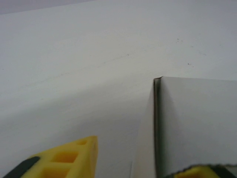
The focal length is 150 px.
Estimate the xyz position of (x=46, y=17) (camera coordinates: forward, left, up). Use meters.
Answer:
(0.335, 0.165, 0.165)

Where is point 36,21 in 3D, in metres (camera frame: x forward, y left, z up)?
(0.323, 0.183, 0.152)

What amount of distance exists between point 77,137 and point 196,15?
1.291 ft

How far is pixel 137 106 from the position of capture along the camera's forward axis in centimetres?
17.3

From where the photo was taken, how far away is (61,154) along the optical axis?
7.1 cm

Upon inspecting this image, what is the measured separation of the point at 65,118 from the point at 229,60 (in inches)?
10.46

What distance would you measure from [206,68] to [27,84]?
10.27 inches

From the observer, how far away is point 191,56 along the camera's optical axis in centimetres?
24.2

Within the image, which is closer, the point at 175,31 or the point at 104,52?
the point at 104,52

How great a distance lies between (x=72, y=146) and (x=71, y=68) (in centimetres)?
16.0

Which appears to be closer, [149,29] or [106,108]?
[106,108]

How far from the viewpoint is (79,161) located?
6.2cm

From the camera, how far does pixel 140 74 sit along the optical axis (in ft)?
0.689

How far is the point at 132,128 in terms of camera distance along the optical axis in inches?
6.05

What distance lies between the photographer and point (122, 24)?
1.044ft

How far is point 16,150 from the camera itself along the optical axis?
0.137 m

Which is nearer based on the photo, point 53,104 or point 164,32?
point 53,104
